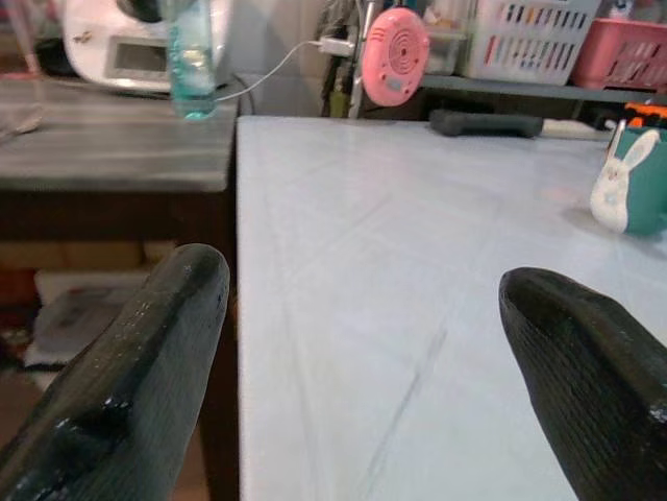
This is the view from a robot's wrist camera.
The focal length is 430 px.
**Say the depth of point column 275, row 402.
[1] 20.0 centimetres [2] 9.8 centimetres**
1

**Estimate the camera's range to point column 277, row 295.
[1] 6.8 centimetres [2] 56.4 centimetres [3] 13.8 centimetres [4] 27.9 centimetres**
4

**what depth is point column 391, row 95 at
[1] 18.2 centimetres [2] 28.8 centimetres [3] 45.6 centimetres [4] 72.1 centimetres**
4

